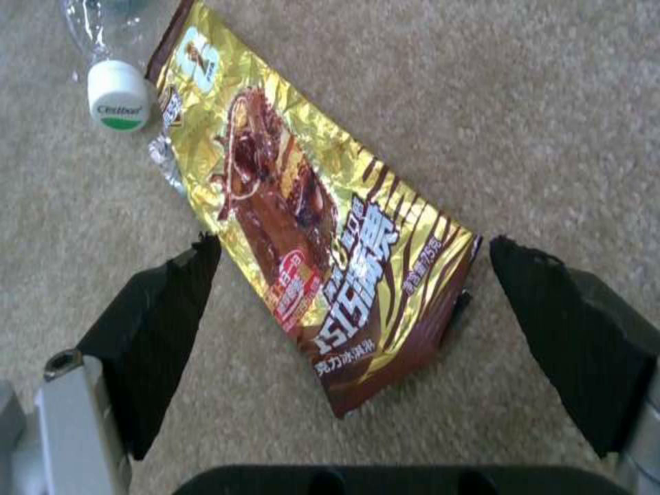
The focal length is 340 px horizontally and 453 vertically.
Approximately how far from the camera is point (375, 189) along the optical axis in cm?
15.0

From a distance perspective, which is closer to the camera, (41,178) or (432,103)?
(432,103)

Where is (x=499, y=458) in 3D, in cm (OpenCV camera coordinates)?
(6.2, 5.8, 12.3)

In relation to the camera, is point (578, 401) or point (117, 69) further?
point (117, 69)

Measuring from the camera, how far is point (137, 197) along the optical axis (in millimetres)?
215

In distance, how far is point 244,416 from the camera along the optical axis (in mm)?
157

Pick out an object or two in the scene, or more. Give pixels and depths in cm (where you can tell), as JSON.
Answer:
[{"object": "gold-yellow wrapper", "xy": [302, 227], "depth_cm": 16.0}, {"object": "clear bottle", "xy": [119, 97]}, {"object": "carpet", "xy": [550, 104], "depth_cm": 14.4}]

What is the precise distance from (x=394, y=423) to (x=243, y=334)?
3.09 inches

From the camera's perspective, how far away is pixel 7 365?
21.5 centimetres

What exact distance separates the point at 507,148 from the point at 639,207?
49 mm

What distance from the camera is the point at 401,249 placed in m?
0.141

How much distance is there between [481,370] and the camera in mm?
130

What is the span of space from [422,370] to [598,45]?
128 millimetres

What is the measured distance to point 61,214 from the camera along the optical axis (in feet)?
0.773

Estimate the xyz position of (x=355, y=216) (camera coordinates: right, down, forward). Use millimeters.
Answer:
(11, -11, 150)

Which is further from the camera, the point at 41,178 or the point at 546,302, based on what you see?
the point at 41,178

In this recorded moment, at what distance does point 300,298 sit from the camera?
0.154 metres

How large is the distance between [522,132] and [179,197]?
0.184m
